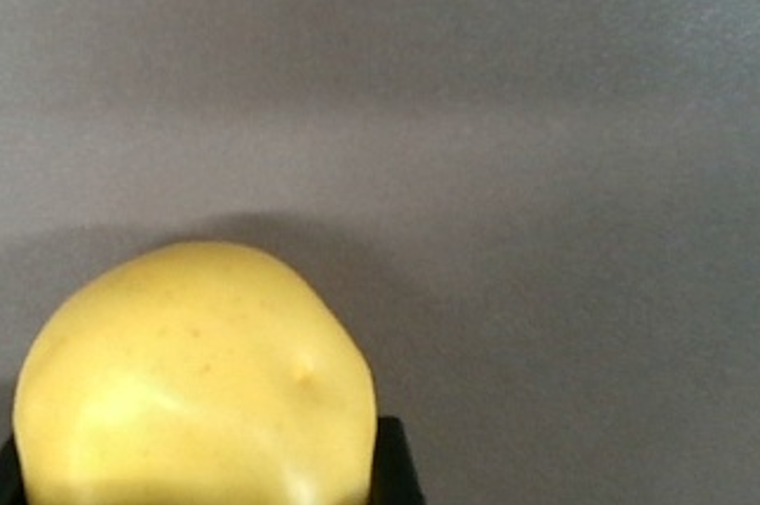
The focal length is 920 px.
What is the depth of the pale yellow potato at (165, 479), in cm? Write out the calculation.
Actual size ≈ 4.9 cm
Endpoints: (27, 479), (369, 479)
Size in the image = 369 - 27 = 342 px
Depth = focal length × actual size / size in the image = 920 × 4.9 / 342 = 13.2 cm
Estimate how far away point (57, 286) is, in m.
0.154
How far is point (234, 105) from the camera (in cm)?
15.0
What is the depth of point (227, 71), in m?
0.149
